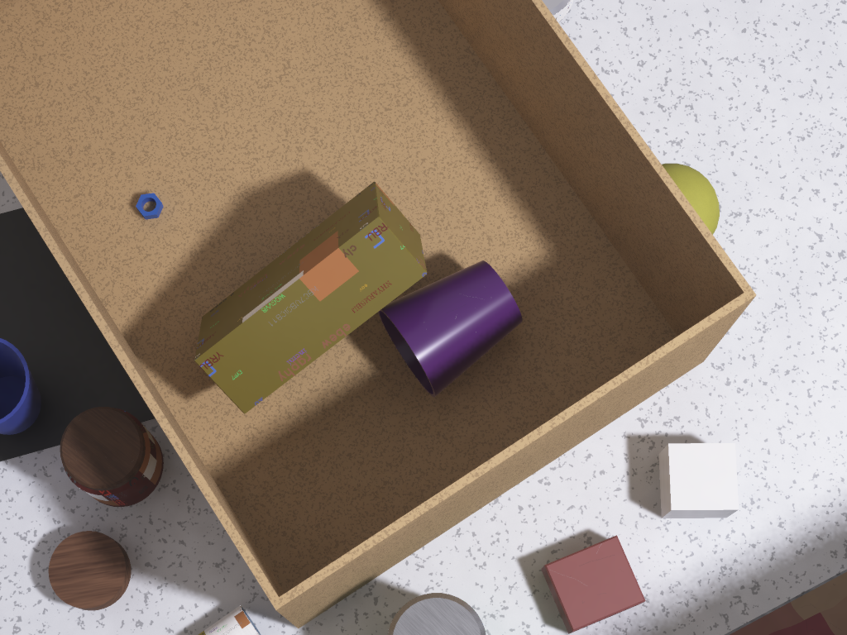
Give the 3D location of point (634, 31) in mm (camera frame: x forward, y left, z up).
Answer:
(1447, -185, 251)

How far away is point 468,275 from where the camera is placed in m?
1.319

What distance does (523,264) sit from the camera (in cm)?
139.2

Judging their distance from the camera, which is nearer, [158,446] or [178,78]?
[158,446]

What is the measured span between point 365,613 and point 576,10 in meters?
0.555

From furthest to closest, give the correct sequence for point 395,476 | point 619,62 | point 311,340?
point 619,62 → point 395,476 → point 311,340

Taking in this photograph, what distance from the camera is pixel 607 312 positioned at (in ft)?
4.537

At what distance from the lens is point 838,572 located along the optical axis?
4.379 feet

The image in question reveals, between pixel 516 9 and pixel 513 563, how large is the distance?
441mm

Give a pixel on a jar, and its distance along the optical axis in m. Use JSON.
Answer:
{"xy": [112, 456], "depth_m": 1.257}

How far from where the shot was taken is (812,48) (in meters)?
1.444

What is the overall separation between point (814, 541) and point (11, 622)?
2.139ft

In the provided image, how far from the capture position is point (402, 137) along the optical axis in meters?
1.419

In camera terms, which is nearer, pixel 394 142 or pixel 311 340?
pixel 311 340

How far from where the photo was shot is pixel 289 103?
1.426 m

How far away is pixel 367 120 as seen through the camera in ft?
4.668

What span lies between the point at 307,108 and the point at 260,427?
28.2 cm

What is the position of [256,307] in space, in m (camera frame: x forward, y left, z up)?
(1.265, 0.129, 0.008)

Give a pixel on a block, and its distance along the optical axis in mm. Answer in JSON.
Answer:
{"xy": [592, 584], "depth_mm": 1295}
